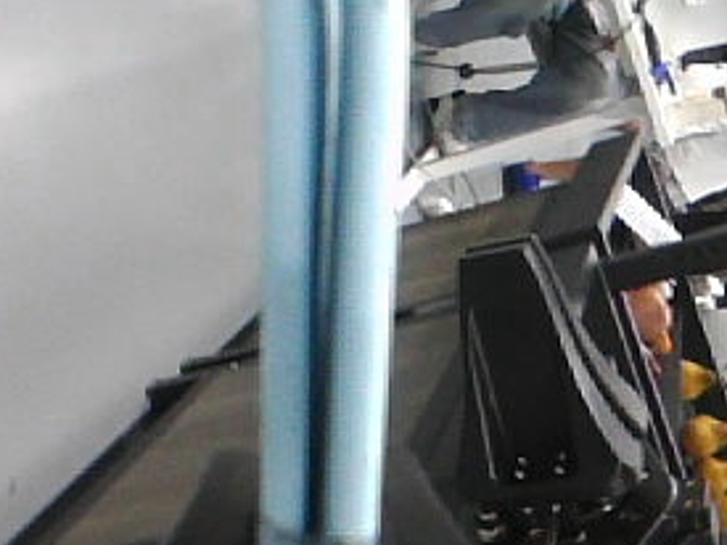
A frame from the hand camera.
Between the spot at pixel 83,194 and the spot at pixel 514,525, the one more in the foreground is the spot at pixel 514,525.
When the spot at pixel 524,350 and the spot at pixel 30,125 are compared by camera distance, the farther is the spot at pixel 30,125.
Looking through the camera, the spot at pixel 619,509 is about 43 centimetres away.
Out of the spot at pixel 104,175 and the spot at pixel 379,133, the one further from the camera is the spot at pixel 104,175.
